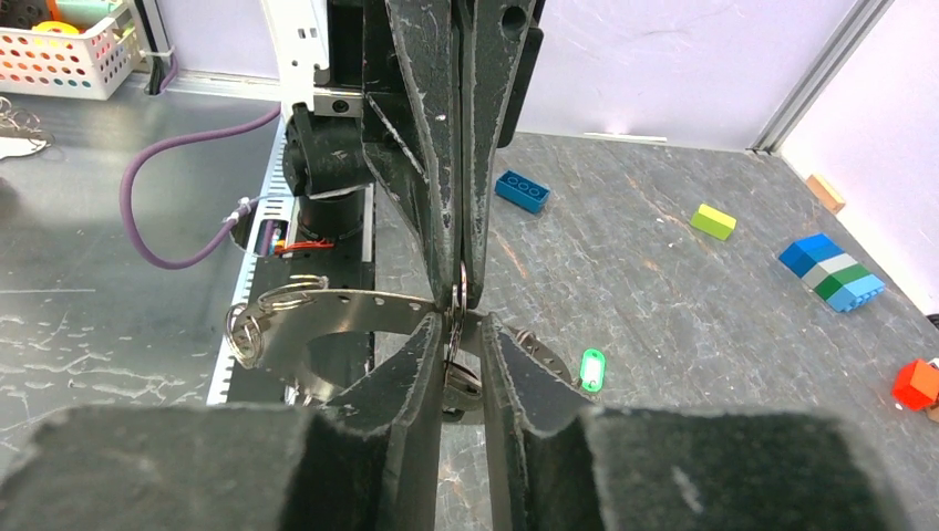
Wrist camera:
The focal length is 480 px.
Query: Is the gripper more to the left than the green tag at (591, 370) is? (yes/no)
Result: yes
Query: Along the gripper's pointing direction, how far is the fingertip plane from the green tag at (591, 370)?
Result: 13.4 centimetres
